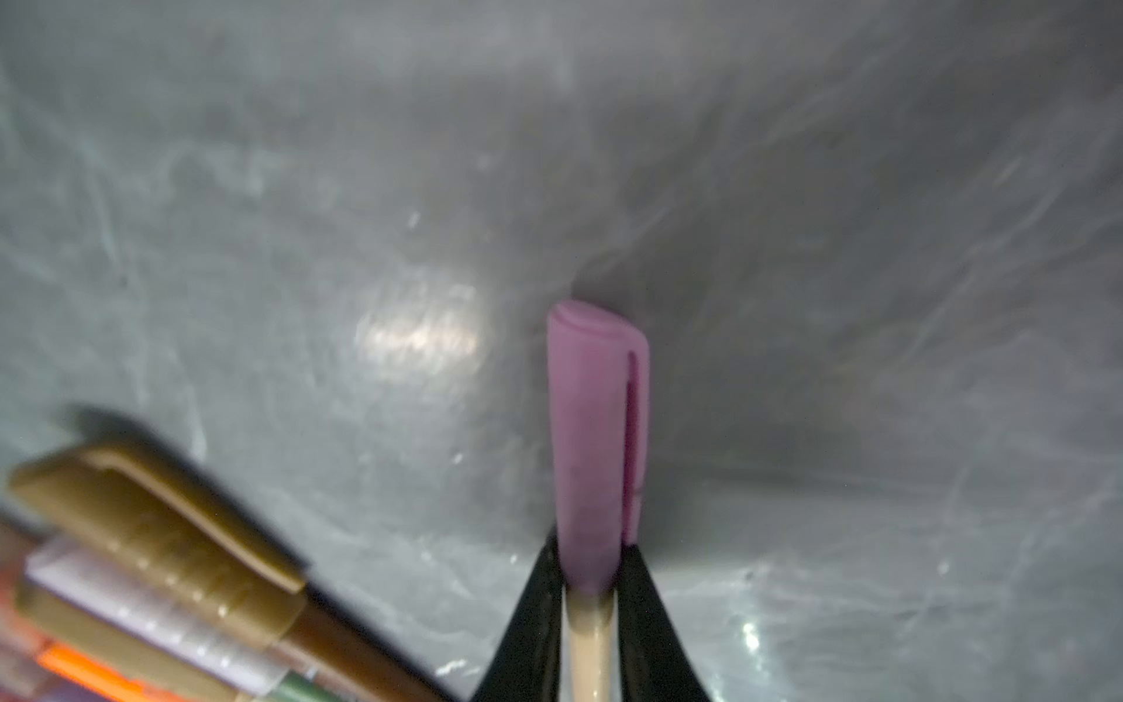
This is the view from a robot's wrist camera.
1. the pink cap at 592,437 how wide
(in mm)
19
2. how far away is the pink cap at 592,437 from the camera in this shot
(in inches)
2.8
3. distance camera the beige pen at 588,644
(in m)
0.094
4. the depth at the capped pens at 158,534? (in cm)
8.0
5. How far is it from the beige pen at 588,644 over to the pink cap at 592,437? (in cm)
5.6
